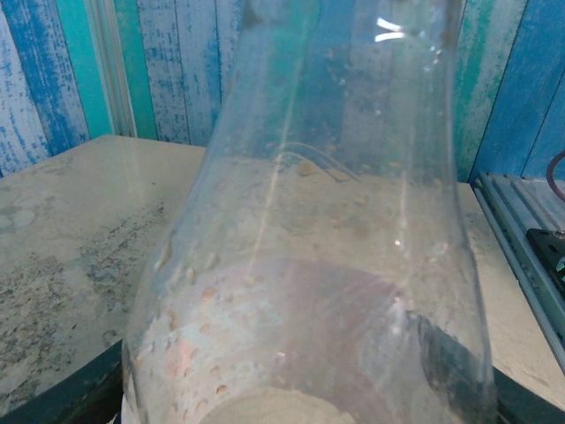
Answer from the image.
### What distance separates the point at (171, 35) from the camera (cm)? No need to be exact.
65 cm

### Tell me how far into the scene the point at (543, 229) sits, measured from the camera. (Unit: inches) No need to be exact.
18 in

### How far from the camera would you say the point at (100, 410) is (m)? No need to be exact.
0.06 m

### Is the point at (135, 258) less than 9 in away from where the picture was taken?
No

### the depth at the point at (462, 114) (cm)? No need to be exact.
58 cm

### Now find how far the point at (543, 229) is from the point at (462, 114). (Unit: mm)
231 mm

